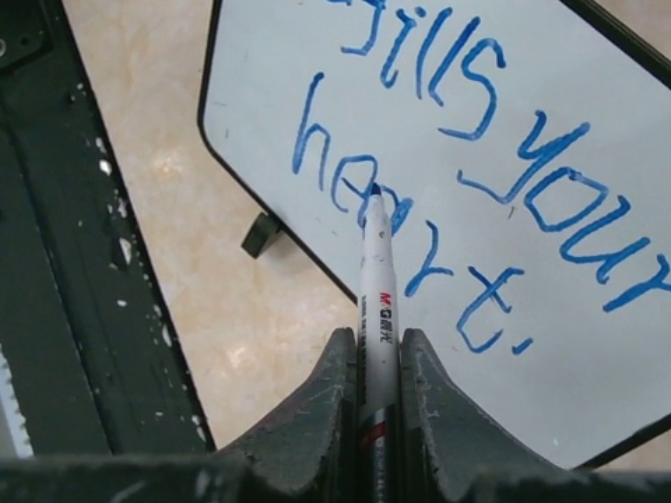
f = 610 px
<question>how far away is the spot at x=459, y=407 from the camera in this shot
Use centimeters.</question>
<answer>roughly 9 centimeters</answer>
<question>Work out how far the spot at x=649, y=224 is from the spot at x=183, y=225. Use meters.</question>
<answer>roughly 0.30 meters</answer>
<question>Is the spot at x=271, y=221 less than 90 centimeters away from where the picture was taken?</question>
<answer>yep</answer>
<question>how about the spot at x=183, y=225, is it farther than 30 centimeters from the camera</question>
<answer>yep</answer>
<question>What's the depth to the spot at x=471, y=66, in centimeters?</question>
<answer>roughly 23 centimeters</answer>
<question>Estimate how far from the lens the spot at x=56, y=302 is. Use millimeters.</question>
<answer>roughly 430 millimeters</answer>
